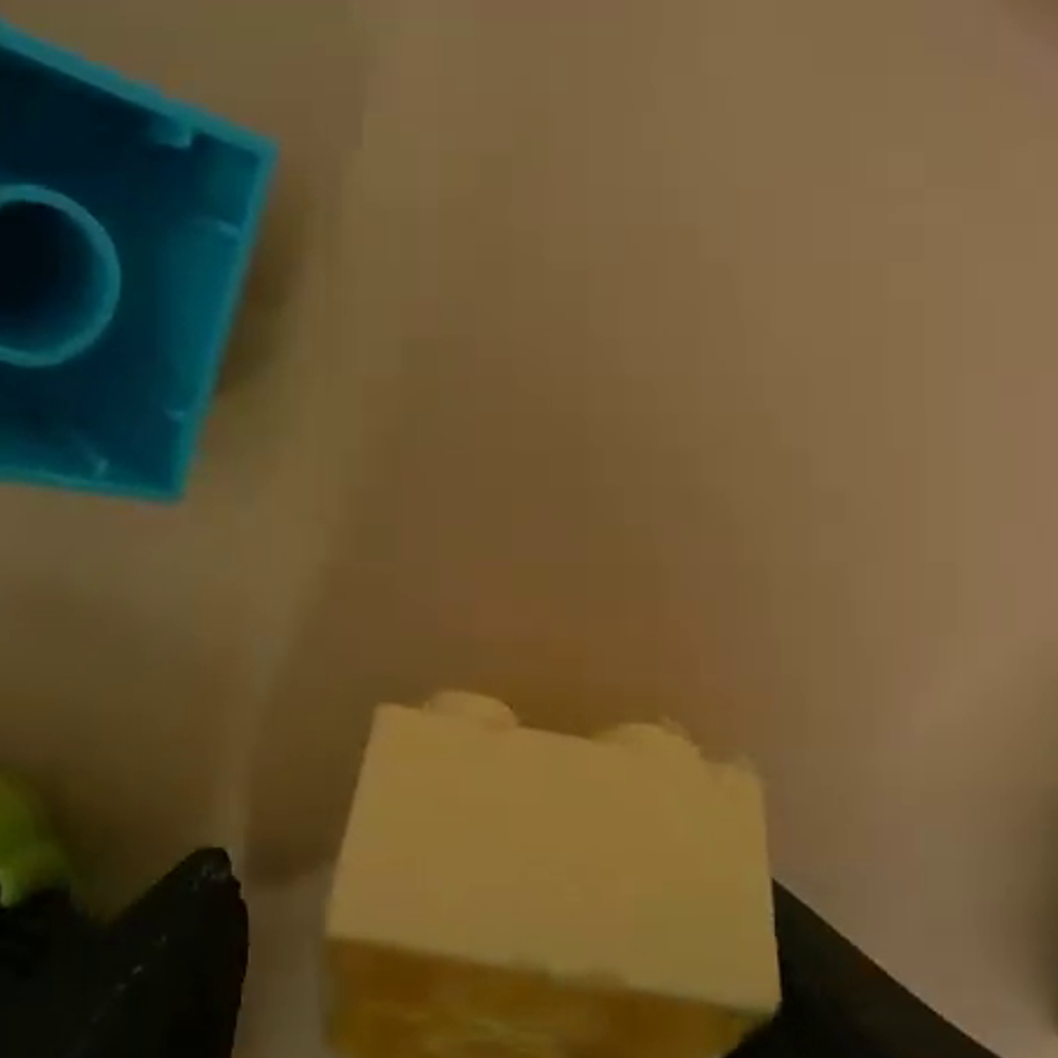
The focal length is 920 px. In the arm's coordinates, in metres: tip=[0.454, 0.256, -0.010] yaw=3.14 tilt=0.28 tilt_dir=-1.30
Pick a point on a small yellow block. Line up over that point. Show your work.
Small yellow block: at (548, 935)
Going straight down, the gripper lands at: (462, 901)
Offset right in the image ≈ 0.009 m
Offset up in the image ≈ 0.014 m (measured parallel to the ground, though from here the point appears below the landing spot)
Image right, in the arm's axes = (cos(yaw), sin(yaw)) = (cos(3.14), sin(3.14)) = (-1.000, 0.002)
Image up, in the arm's axes = (-sin(yaw), cos(yaw)) = (-0.002, -1.000)
Move = offset right × image right + offset up × image up = 0.009 × (-1.000, 0.002) + 0.014 × (-0.002, -1.000) = (-0.009, -0.014) m
Target = tip + move = (0.454, 0.256) + (-0.009, -0.014) = (0.445, 0.242) m
Distance to move = √((-0.009)² + (-0.014)²) = 0.017 m
Lined up before moving (within 0.02 m)? 0.017 < 0.02, so yes
